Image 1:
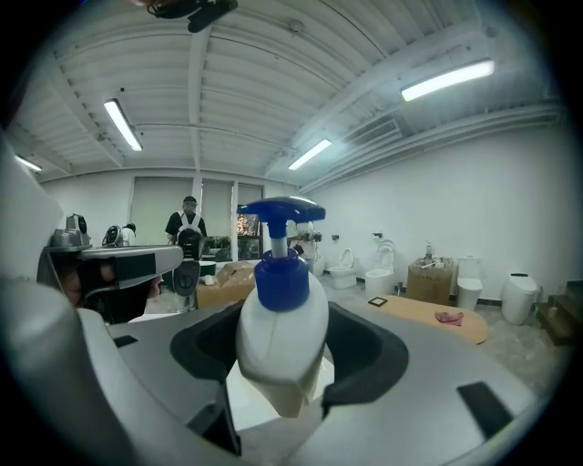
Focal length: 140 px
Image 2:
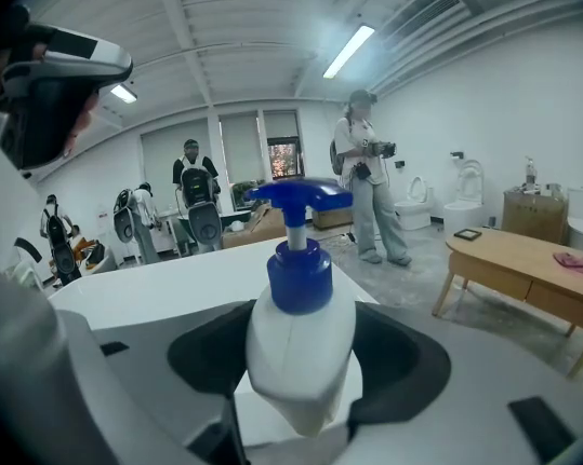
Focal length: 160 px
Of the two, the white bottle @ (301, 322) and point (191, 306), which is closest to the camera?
The white bottle @ (301, 322).
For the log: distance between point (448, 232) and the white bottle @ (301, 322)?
2.23 m.
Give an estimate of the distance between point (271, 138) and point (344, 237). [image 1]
2.71 m.
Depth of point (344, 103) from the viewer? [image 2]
3.02 m.
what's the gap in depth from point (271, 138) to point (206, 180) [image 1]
0.84 m.
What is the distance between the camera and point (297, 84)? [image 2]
2.38 m.
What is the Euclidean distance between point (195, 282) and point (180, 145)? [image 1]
2.61 m.
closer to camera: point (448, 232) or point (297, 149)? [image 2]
Point (448, 232).
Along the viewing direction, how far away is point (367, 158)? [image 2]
1.18 m.
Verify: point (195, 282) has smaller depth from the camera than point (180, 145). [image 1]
Yes.
